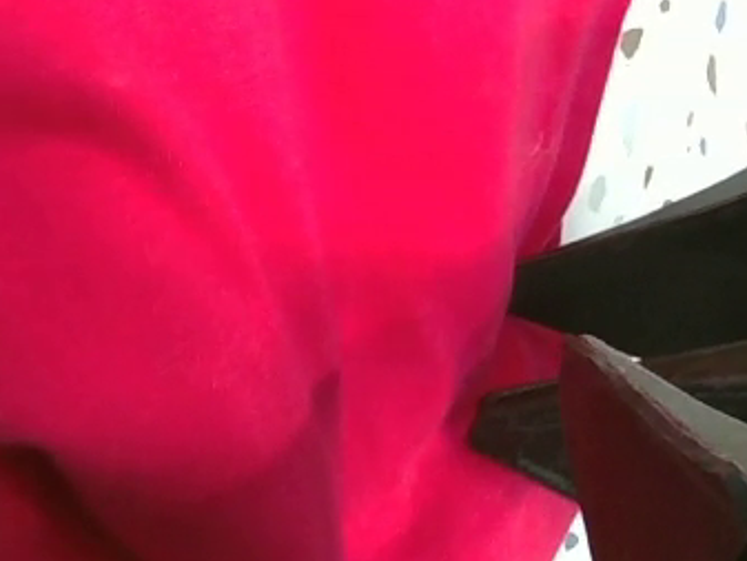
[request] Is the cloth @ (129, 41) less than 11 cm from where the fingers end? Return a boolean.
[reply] True
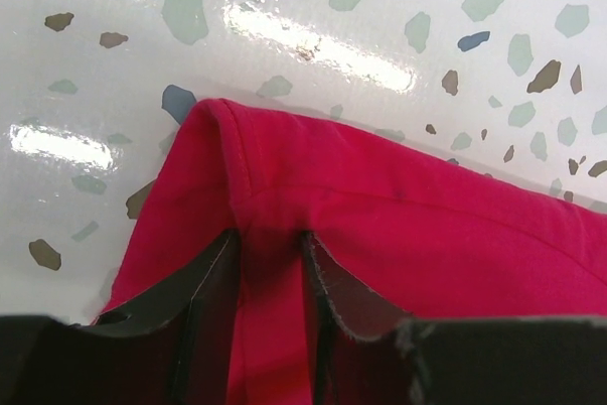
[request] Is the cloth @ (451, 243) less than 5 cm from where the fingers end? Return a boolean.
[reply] False
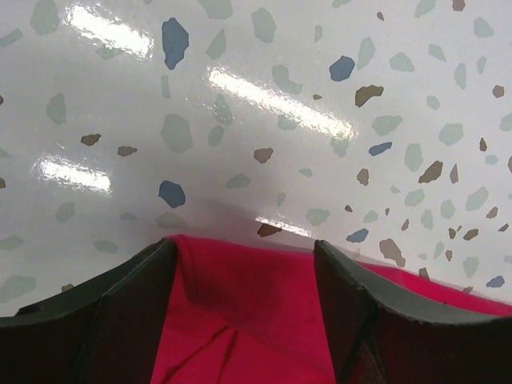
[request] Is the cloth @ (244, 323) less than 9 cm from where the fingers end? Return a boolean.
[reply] True
